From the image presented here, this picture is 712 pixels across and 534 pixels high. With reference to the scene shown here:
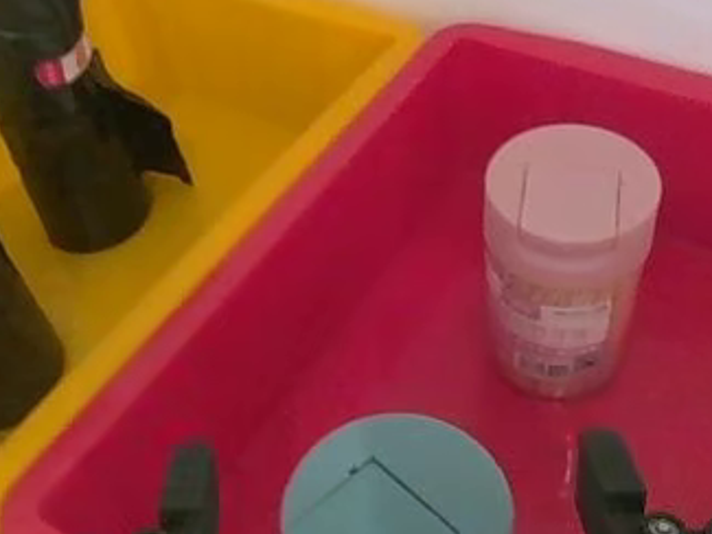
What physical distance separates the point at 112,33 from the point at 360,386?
0.22 m

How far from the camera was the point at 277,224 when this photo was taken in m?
0.26

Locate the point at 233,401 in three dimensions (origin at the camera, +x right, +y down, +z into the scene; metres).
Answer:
(-0.038, 0.042, 0.267)

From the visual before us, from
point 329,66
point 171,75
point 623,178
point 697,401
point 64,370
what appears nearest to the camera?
point 623,178

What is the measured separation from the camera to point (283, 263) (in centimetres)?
26.6

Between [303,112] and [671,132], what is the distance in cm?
15.6

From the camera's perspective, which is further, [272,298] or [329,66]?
[329,66]

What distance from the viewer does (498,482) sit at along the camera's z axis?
18.1 centimetres

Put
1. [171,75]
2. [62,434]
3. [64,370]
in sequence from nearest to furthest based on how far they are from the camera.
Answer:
[62,434], [64,370], [171,75]

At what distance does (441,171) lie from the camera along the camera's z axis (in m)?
0.34

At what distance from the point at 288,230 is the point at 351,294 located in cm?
5.8

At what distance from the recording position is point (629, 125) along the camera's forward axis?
0.30 meters

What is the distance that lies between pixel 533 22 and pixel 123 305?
19.2cm

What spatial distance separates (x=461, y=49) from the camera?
32.2 cm

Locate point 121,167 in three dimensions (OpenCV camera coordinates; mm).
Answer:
(-93, -39, 341)

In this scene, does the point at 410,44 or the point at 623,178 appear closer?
the point at 623,178

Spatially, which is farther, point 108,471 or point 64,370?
point 64,370

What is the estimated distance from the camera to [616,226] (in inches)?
9.15

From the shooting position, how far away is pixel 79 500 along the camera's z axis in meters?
0.22

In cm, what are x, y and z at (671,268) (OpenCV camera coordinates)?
(11.7, 0.0, 31.9)

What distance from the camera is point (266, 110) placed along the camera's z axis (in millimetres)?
391

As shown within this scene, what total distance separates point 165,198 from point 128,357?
0.504ft

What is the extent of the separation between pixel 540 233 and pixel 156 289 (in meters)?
0.11
